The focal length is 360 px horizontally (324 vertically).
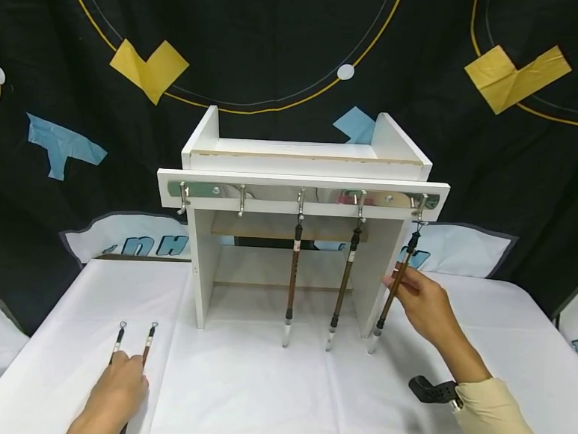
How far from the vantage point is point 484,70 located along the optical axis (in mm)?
605

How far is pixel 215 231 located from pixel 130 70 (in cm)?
34.7

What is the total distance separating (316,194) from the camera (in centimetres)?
90.5

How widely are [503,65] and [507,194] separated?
0.896 ft

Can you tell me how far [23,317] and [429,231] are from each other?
0.83 meters

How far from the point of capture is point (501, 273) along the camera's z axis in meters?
0.84

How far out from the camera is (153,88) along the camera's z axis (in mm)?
630

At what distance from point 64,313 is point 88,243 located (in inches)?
7.54

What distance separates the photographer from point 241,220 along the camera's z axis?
720 millimetres

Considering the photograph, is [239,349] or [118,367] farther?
[239,349]

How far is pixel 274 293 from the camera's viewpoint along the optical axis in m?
0.79

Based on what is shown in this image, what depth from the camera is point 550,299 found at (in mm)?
781

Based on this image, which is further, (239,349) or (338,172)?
(239,349)

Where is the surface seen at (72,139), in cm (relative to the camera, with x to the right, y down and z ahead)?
(-38.9, -15.6, 62.3)

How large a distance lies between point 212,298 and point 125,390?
0.29 metres

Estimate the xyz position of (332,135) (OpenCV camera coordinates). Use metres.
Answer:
(0.083, -0.176, 0.711)

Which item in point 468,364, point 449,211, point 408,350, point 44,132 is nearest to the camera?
point 468,364

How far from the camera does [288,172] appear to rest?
474 millimetres

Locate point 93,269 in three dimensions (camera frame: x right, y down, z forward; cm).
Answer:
(-44.2, 13.2, 79.0)

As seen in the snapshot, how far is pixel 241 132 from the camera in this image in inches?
27.95

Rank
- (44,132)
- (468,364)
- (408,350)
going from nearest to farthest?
(468,364) < (44,132) < (408,350)

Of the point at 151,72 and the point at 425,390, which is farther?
the point at 151,72

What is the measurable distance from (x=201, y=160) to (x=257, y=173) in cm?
7.5
